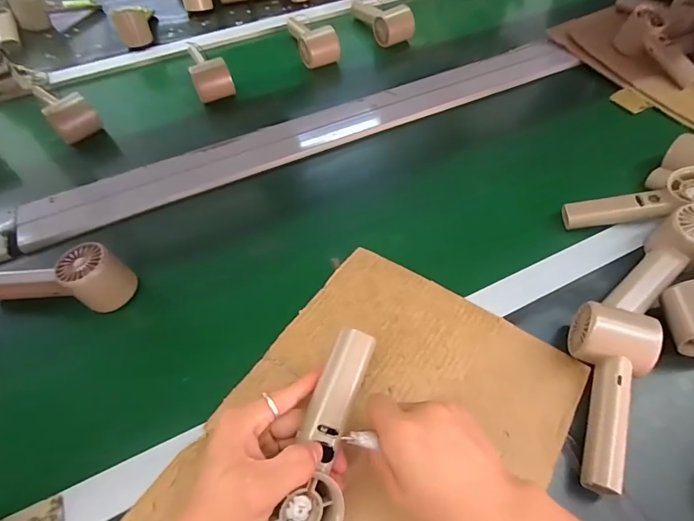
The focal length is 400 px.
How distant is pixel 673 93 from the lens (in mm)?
590

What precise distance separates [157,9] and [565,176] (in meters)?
0.85

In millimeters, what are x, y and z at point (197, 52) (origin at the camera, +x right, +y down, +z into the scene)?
(-256, -357, 694)

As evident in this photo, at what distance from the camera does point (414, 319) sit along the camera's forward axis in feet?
1.34

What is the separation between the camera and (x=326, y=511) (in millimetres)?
283

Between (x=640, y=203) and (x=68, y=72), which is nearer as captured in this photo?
(x=640, y=203)

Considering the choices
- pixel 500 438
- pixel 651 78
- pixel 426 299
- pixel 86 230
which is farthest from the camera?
pixel 651 78

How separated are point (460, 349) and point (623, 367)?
136 millimetres

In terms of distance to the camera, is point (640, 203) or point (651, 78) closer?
point (640, 203)

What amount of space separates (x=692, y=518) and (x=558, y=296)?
0.684 feet

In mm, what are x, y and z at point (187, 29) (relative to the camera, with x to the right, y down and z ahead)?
(-306, -443, 778)

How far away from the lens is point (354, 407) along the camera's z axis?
36.2 cm

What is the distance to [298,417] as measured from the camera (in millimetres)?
317

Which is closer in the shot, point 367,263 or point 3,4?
point 367,263

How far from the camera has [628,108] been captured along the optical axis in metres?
0.58

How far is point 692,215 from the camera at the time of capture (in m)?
0.40

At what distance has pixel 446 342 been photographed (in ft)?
1.29

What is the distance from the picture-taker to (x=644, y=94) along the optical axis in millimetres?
600

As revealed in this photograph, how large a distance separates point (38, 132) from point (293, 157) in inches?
20.34

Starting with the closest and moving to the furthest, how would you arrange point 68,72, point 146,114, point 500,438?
1. point 500,438
2. point 68,72
3. point 146,114

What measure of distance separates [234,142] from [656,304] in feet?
1.82

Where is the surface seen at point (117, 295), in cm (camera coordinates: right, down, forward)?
(-25.0, 3.8, 43.8)

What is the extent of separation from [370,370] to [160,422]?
374 millimetres
